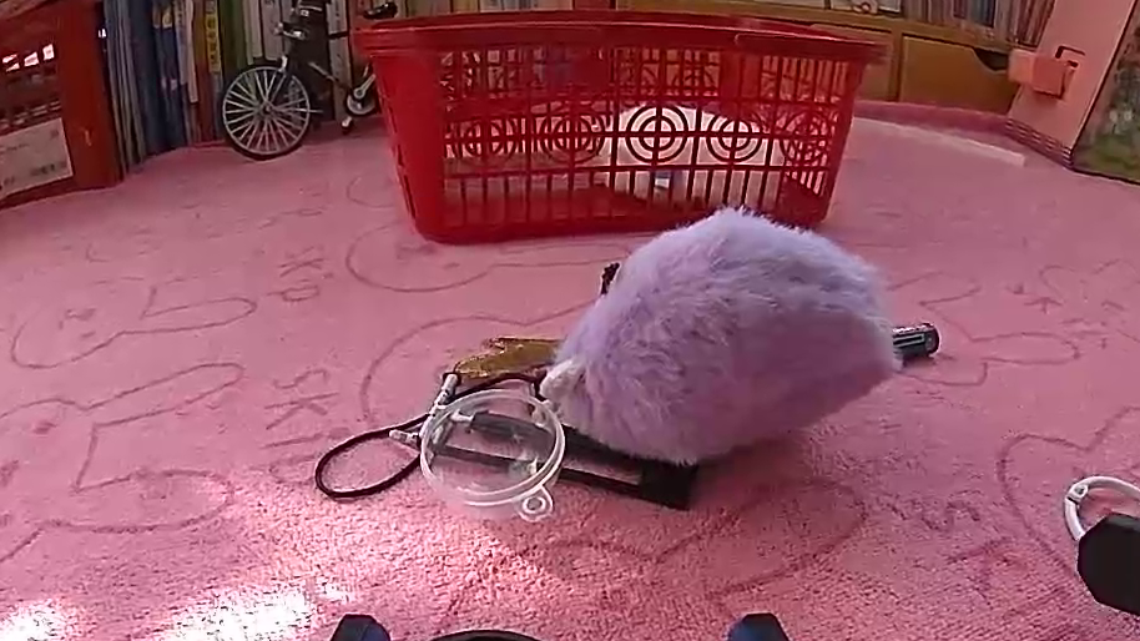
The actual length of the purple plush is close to 0.065 m.
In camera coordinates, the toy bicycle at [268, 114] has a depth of 0.439 m.
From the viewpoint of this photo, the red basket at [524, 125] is 0.260 m away.
